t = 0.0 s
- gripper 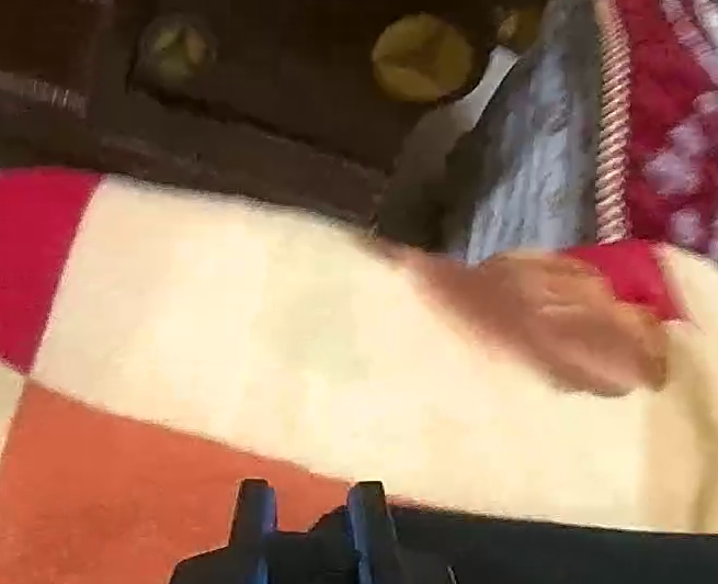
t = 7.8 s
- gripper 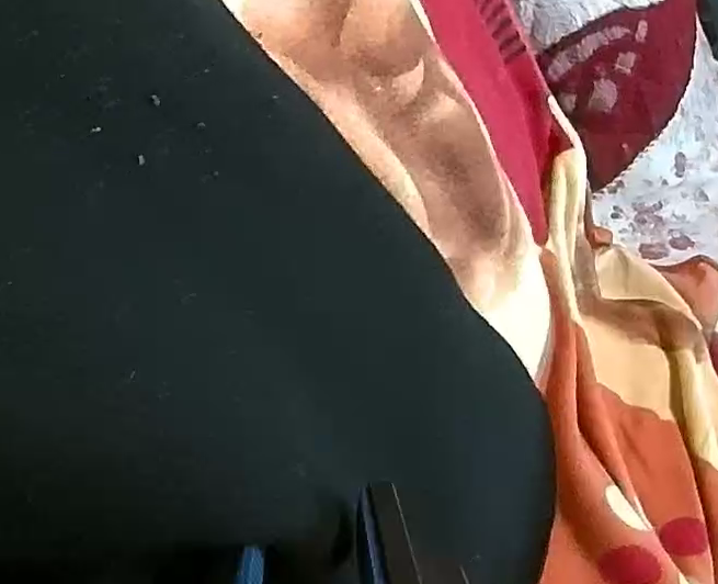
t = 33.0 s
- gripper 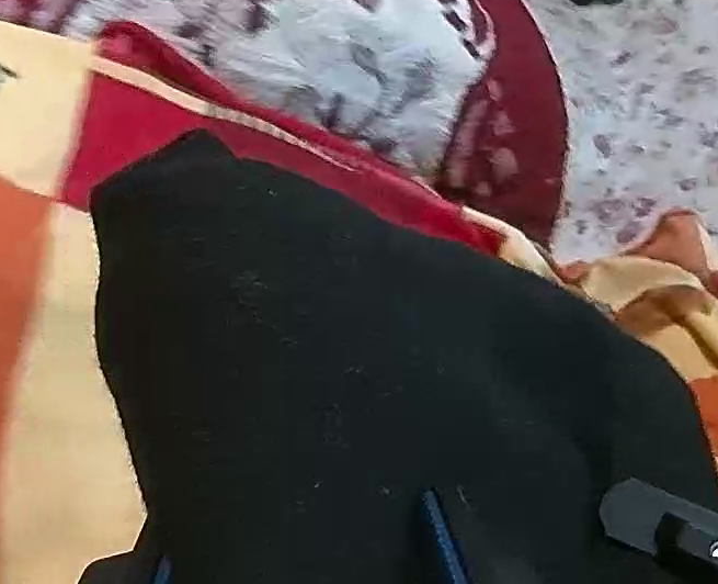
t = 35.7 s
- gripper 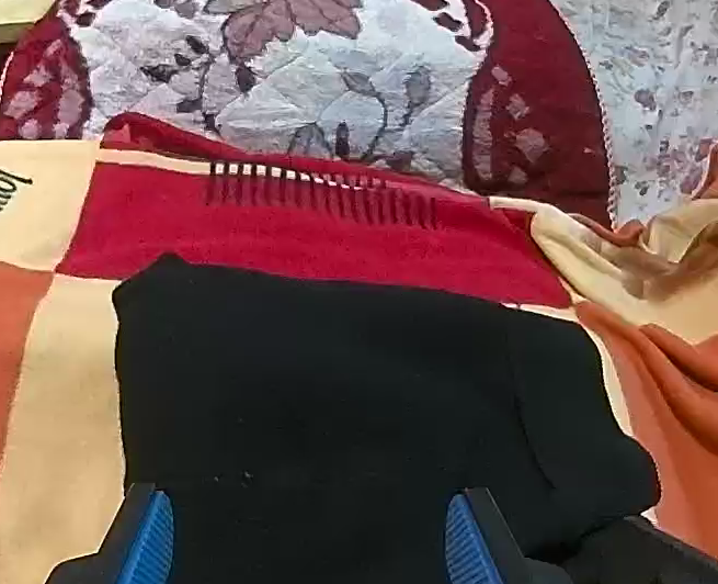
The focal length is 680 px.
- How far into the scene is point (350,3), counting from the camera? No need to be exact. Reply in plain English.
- Its depth is about 21 inches.
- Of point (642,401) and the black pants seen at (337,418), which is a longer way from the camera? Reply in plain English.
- That would be point (642,401).
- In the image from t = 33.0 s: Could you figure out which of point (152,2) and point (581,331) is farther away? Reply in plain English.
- Point (152,2), it's more distant.
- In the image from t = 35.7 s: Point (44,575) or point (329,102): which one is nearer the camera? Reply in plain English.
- Point (44,575), it seems.
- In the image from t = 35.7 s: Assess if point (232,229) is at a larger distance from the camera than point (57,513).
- Yes.
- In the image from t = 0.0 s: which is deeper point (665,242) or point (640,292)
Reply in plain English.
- Probably point (665,242).
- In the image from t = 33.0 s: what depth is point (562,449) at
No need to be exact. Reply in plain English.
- The camera is 6 inches from point (562,449).
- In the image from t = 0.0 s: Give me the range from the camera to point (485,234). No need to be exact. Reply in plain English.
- 25 inches, roughly.
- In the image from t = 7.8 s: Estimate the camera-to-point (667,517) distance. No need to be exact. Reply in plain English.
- Its depth is about 14 inches.
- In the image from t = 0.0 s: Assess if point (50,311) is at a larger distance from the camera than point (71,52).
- No.
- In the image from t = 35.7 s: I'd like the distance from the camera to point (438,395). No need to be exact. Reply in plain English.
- It's roughly 10 inches from the lens.
